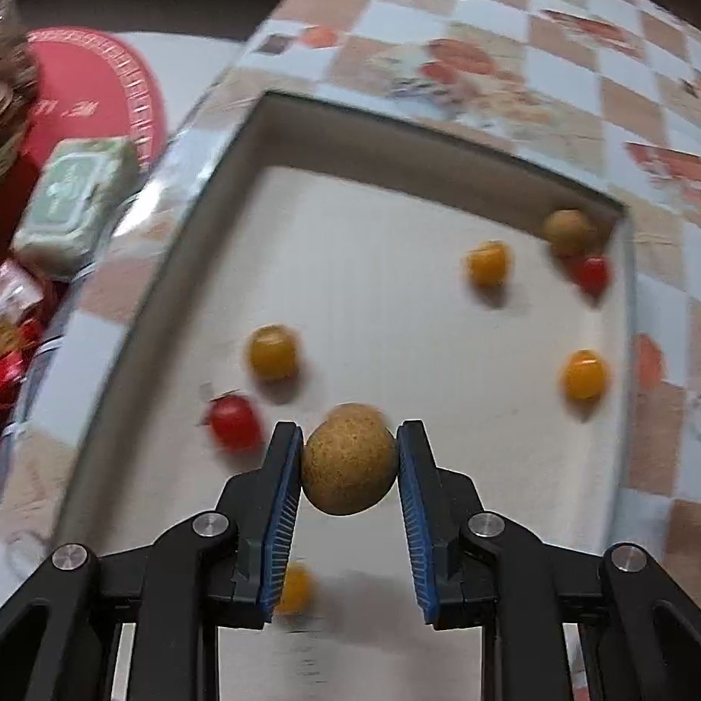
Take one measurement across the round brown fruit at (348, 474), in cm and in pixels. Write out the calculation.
Actual size ≈ 2.7 cm
Edge pixels: (348, 408), (348, 514)
Size in the image = 514 - 408 = 106 px
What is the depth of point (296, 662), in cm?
15.4
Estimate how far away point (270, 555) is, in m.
0.072
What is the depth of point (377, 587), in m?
0.170
